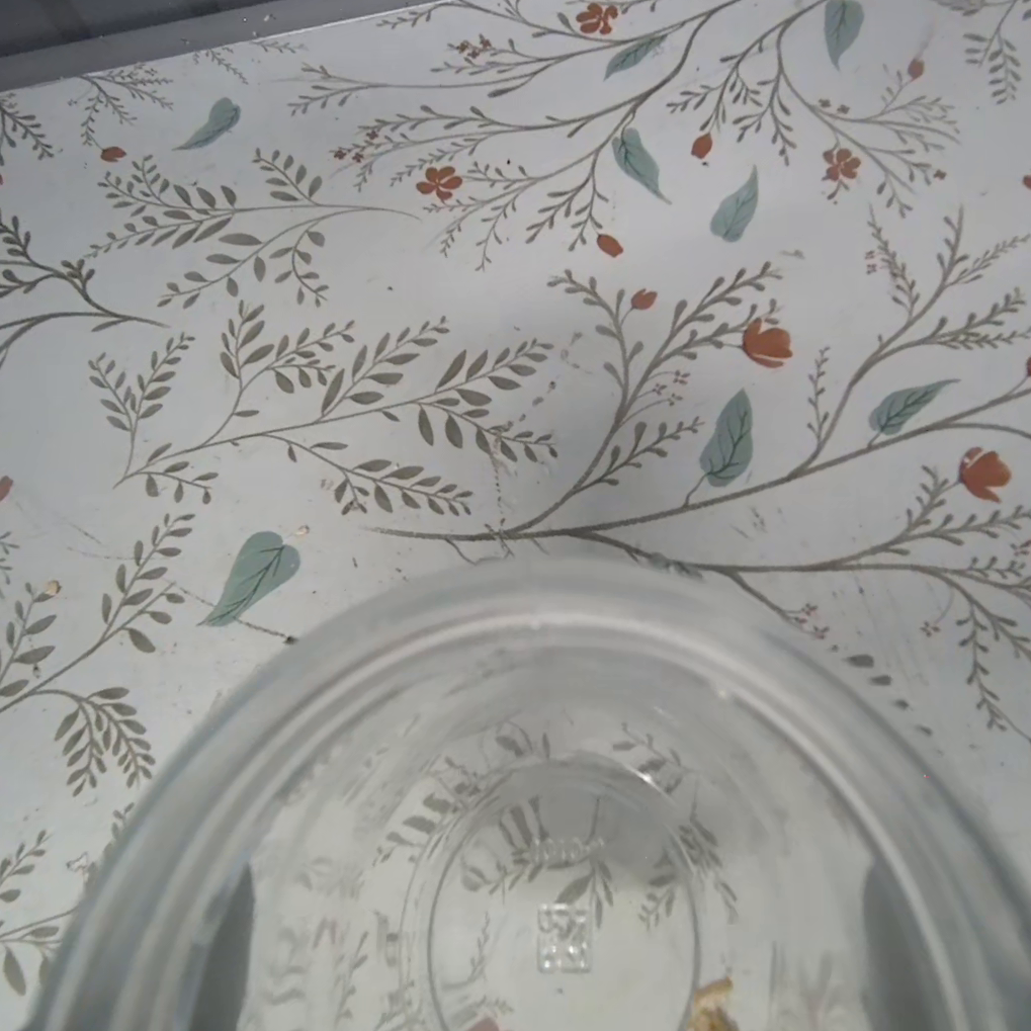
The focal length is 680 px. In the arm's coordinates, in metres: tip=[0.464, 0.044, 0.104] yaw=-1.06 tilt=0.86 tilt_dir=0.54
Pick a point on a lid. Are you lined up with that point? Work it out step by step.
Lid: at (546, 862)
Where the gripper would land if lowered straight down: (578, 857)
Error right in the image ≈ -0.008 m
Error up in the image ≈ -0.001 m
Image right, in the arm's axes = (cos(yaw), sin(yaw)) = (cos(-1.06), sin(-1.06)) = (0.489, -0.872)
Image up, in the arm's axes = (-sin(yaw), cos(yaw)) = (0.872, 0.489)
Move = error right * image right + error up * image up = -0.008 * (0.489, -0.872) + (-0.001) * (0.872, 0.489) = (-0.005, 0.006) m
Target = tip + move = (0.464, 0.044) + (-0.005, 0.006) = (0.459, 0.050) m
Distance to move = sqrt((-0.005)^2 + 0.006^2) = 0.008 m
Lined up (within 0.02 m)? 0.008 < 0.02, so yes
